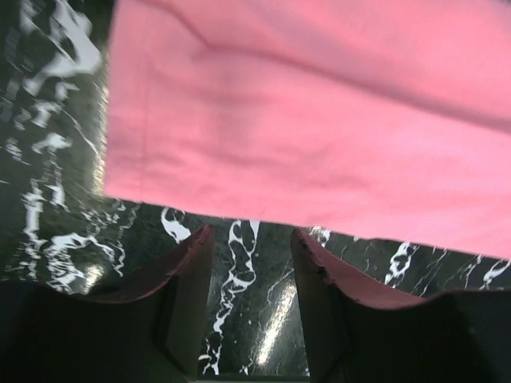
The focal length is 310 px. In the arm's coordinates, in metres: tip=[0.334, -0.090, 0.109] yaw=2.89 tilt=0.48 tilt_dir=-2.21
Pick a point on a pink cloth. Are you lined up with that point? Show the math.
Pink cloth: pixel (354, 117)
Spot straight below the gripper: (233, 177)
Error right in the picture ≈ 0.087 m
Error up in the picture ≈ 0.039 m
Picture right, in the arm's axes = (cos(yaw), sin(yaw)) = (cos(2.89), sin(2.89)) = (-0.969, 0.249)
Picture up, in the arm's axes = (-sin(yaw), cos(yaw)) = (-0.249, -0.969)
Move = error right · picture right + error up · picture up = 0.087 · (-0.969, 0.249) + 0.039 · (-0.249, -0.969) = (-0.094, -0.016) m
New position = tip + move = (0.334, -0.090) + (-0.094, -0.016) = (0.240, -0.106) m
Length of the move = √((-0.094)² + (-0.016)²) = 0.095 m
Lined up (within 0.02 m)? 0.095 ≥ 0.02, so no
